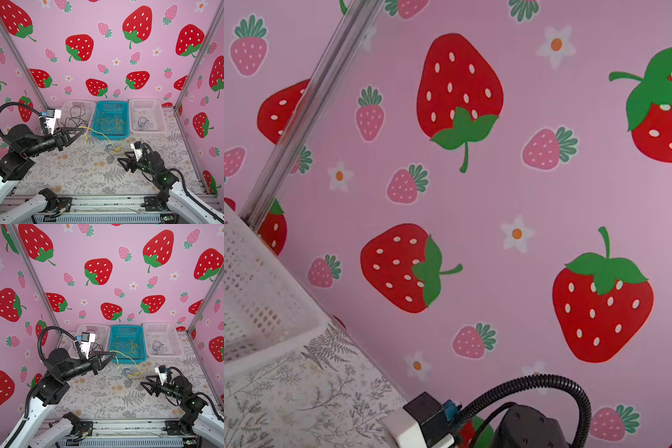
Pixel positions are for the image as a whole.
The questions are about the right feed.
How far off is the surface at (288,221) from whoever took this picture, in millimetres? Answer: About 980 mm from the camera.
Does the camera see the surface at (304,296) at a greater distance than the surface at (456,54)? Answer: no
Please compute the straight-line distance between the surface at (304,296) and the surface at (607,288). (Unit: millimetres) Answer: My estimate is 507 mm.
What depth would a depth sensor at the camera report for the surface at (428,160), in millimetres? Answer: Depth: 835 mm.
